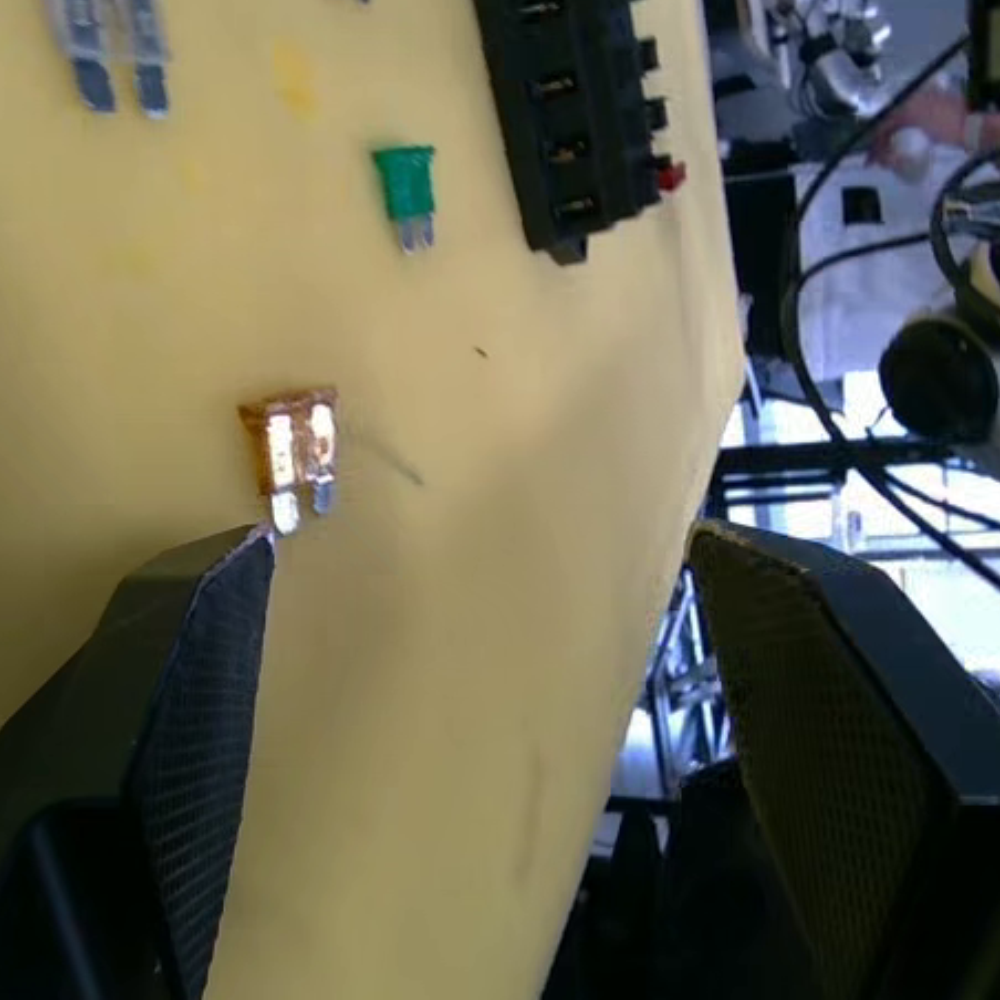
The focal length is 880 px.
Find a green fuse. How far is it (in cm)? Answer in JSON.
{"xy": [405, 169], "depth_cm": 15.8}
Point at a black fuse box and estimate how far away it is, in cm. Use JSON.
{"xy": [567, 58], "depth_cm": 20.5}
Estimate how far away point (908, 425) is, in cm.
43.7
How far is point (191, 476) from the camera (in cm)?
10.4
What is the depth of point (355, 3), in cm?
15.5
